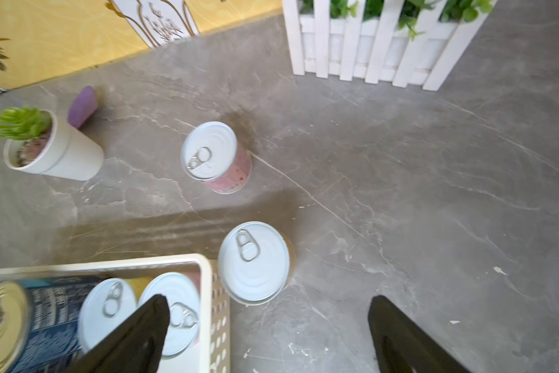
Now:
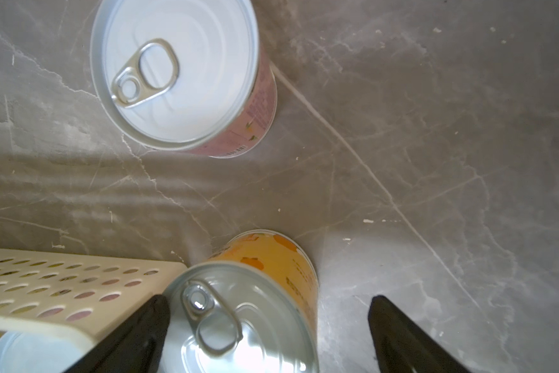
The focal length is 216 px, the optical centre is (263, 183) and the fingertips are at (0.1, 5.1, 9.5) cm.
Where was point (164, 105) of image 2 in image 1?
[206, 166]
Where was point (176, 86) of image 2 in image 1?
[210, 160]
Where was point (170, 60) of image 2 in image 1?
[208, 152]
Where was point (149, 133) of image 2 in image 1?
[200, 176]
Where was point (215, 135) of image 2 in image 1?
[224, 172]
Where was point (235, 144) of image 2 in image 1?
[233, 180]
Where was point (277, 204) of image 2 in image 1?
[257, 209]
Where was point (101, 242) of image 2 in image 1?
[167, 252]
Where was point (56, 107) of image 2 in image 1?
[149, 188]
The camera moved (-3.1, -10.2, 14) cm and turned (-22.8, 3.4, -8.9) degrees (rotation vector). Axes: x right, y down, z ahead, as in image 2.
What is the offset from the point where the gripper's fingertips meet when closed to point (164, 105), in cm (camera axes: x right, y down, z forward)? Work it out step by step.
Same point in image 1: (206, 166)
Lens distortion: small
Without the rotation = (206, 166) rotated by (22.8, -3.4, 8.9) degrees = (195, 59)
Parallax in y = 59 - 105 = -46 px
Pixels from centre = 59 - 183 = -124 px
Depth = (focal length · move down - pixels from centre · move ahead) / parallax = (216 · (-10.2) - (-124) · 14) / (-46) = (-2203.2 - (-1736)) / (-46) = -467.2 / (-46) = 10.2 cm
Right of the camera ≈ -4.7 cm
Down from the camera ≈ -3.5 cm
From the fingertips = (right, down, depth) - fingertips = (-4.7, -3.5, 10.2) - (0.1, 5.1, 9.5) = (-4.8, -8.6, 0.7) cm
Between the fingers? no
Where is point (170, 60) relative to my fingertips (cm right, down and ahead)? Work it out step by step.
Same point in image 1: (208, 152)
Lens distortion: small
Without the rotation = (208, 152) rotated by (22.8, -3.4, 8.9) degrees = (198, 41)
Parallax in x = 198 - 170 = 28 px
Pixels from centre = 198 - 263 = -65 px
Depth = (focal length · move right - pixels from centre · move ahead) / parallax = (216 · (-3.1) - (-65) · 14) / 28 = (-669.6 - (-910)) / 28 = 240.4 / 28 = 8.6 cm
Right of the camera ≈ -3.7 cm
Down from the camera ≈ -4.6 cm
From the fingertips = (right, down, depth) - fingertips = (-3.7, -4.6, 8.6) - (0.1, 5.1, 9.5) = (-3.8, -9.7, -0.9) cm
Between the fingers? no
